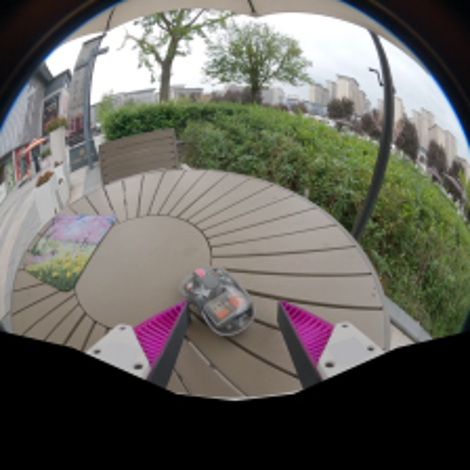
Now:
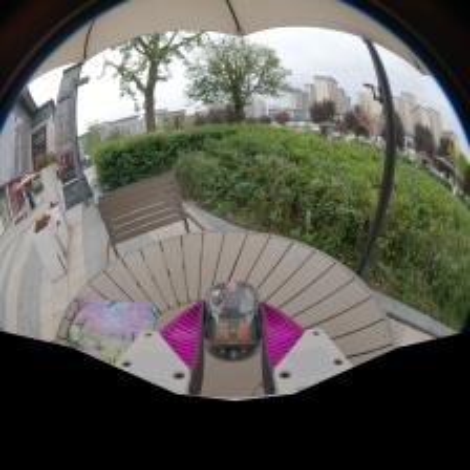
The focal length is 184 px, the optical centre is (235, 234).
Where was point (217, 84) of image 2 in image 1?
[235, 65]
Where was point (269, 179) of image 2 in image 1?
[272, 154]
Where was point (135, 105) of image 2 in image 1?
[151, 77]
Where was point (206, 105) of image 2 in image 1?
[223, 84]
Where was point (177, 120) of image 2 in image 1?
[193, 97]
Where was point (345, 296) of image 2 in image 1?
[319, 237]
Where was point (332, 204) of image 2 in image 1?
[331, 185]
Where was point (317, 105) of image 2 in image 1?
[336, 102]
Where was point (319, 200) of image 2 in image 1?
[319, 179]
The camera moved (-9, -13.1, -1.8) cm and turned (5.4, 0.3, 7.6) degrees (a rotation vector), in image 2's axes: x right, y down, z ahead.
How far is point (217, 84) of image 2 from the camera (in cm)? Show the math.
Match in image 1: (235, 65)
Lens distortion: too large to triangulate
Depth by eye ≈ 436.4 cm
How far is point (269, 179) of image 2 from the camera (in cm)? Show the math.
Match in image 1: (272, 154)
Lens distortion: too large to triangulate
Depth by eye ≈ 199.0 cm
